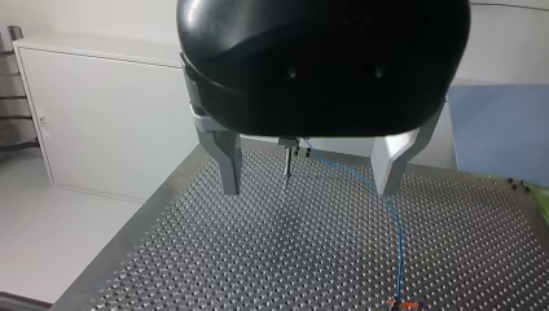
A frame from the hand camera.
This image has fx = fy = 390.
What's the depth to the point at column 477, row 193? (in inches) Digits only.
35.5
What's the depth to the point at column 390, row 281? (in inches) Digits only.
25.5
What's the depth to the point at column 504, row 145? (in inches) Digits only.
43.6
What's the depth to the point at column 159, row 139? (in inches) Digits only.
66.3
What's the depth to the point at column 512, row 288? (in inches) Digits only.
25.6
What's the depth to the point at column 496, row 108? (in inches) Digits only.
48.9
